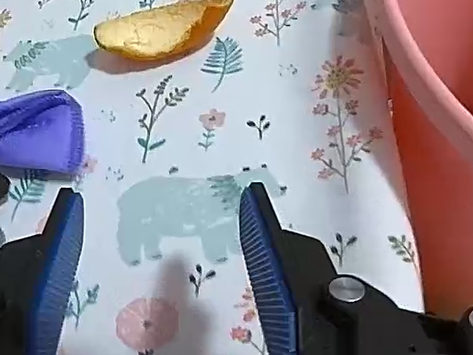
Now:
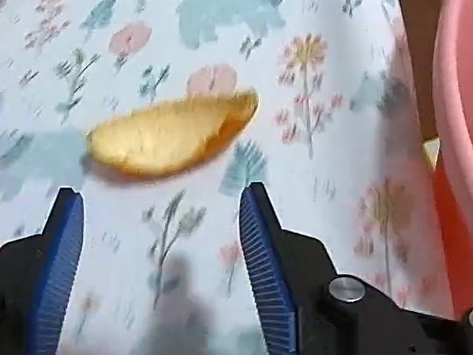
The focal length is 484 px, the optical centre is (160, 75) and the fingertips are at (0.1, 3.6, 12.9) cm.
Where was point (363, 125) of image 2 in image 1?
[321, 20]
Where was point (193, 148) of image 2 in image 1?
[180, 37]
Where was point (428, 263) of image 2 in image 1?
[376, 119]
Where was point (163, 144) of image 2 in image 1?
[156, 36]
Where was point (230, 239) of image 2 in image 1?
[209, 109]
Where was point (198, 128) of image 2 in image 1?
[185, 21]
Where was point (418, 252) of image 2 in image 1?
[366, 106]
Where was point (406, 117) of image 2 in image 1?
[357, 15]
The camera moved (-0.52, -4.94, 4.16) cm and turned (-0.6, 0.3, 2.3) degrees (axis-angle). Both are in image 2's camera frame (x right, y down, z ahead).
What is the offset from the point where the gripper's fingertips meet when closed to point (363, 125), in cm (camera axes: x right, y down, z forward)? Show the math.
In image 1: (321, 20)
Lens distortion: noticeable, but triangulation still works here
Without the rotation = (321, 20) rotated by (0.6, -0.3, -2.3) degrees = (316, 9)
Parallax in y = 9 - 125 = -116 px
Pixels from centre = 9 - 75 = -66 px
Depth = (focal length * move down - pixels from centre * move ahead) / parallax = (484 * (-4.94) - (-66) * 4.16) / (-116) = (-2390.96 - (-274.56)) / (-116) = -2116.4 / (-116) = 18.2 cm
Right of the camera: about 8.2 cm
Down from the camera: about 2.0 cm
Offset = (right, down, depth) - fingertips = (8.2, 2.0, 18.2) - (0.1, 3.6, 12.9) = (8.1, -1.6, 5.3) cm
Between the fingers? no
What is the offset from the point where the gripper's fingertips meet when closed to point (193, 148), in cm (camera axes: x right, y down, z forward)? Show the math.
In image 1: (180, 37)
Lens distortion: small
Without the rotation = (180, 37) rotated by (0.6, -0.3, -2.3) degrees = (176, 31)
Parallax in y = 31 - 148 = -117 px
Pixels from centre = 31 - 75 = -44 px
Depth = (focal length * move down - pixels from centre * move ahead) / parallax = (484 * (-4.94) - (-44) * 4.16) / (-117) = (-2390.96 - (-183.04)) / (-117) = -2207.92 / (-117) = 18.9 cm
Right of the camera = (x - centre x) * depth / focal length = (193 - 160) * 18.9 / 484 = 1.3 cm
Down from the camera = (y - centre y) * depth / focal length = (148 - 75) * 18.9 / 484 = 2.9 cm
Offset = (right, down, depth) - fingertips = (1.3, 2.9, 18.9) - (0.1, 3.6, 12.9) = (1.2, -0.7, 6.0) cm
Between the fingers? no
